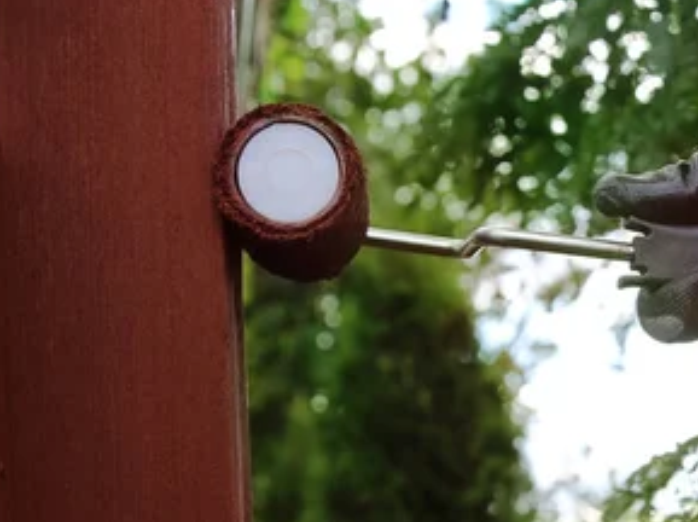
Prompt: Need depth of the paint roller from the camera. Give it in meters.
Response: Approximately 1.141 meters.

